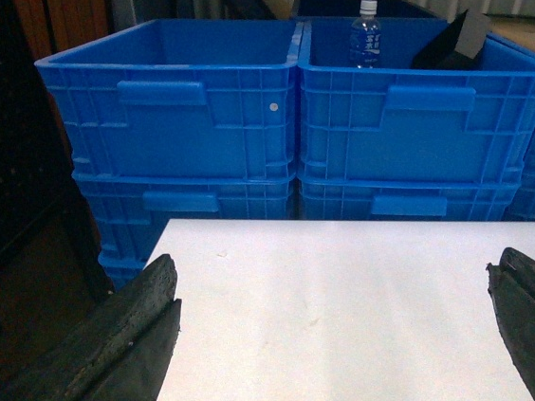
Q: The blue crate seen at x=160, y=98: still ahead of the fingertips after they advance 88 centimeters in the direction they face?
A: No
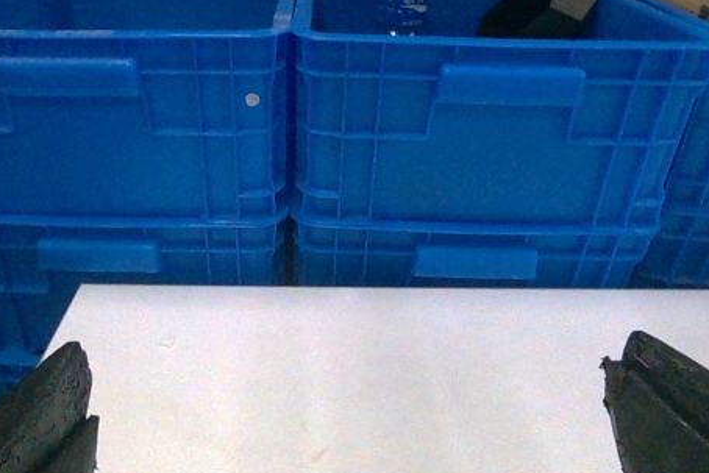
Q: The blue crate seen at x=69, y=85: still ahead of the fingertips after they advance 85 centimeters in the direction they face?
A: No
